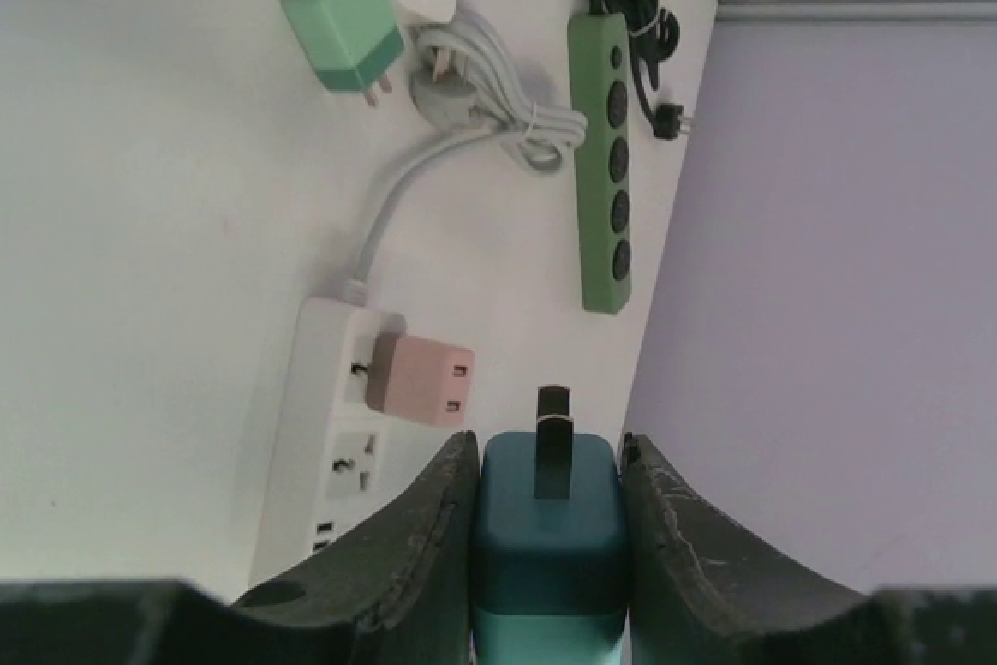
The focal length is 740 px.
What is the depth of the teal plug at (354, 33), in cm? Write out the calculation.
Real size ≈ 4.5 cm
Opposite edges: (306, 57), (394, 14)
Apparent size = √((394 − 306)² + (57 − 14)²) = 98 px
Depth = focal length × real size ÷ apparent size = 740 × 4.5 ÷ 98 = 34.0 cm
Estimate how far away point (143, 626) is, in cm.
3.3
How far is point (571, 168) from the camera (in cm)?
59.8
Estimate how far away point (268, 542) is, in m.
0.366
